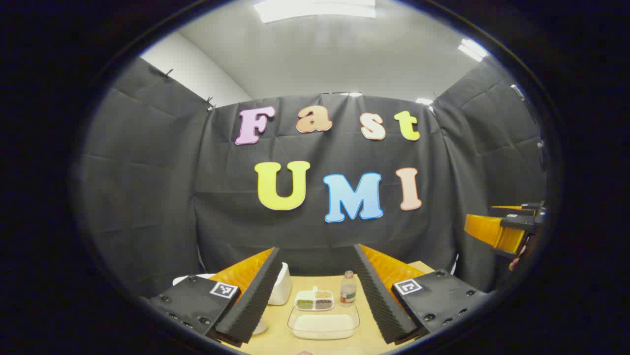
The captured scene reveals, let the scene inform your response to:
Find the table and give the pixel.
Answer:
(366, 333)

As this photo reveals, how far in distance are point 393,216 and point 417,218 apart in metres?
0.19

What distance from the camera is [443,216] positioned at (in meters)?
0.71

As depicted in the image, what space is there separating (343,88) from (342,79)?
251mm

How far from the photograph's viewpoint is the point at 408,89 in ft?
6.33

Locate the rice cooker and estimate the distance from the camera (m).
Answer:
(281, 288), 0.502 m

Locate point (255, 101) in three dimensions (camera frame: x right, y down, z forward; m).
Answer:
(-0.501, -0.737, 1.089)

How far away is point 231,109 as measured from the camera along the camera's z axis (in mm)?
1069

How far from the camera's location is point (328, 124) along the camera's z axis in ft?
3.38

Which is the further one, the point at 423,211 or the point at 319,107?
the point at 319,107

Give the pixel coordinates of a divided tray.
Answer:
(315, 300)

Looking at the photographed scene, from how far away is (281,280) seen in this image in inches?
20.77

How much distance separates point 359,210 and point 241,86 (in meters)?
2.86

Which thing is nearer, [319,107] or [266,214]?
[266,214]

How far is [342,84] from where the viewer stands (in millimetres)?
2152

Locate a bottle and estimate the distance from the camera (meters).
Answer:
(347,289), 0.447 meters

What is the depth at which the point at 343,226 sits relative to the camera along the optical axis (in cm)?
90.7

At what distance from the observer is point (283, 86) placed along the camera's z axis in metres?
2.22

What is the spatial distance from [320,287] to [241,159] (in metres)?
1.02

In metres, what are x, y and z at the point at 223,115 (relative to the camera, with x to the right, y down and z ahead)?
(-0.771, -0.613, 1.054)

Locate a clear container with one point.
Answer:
(323, 325)
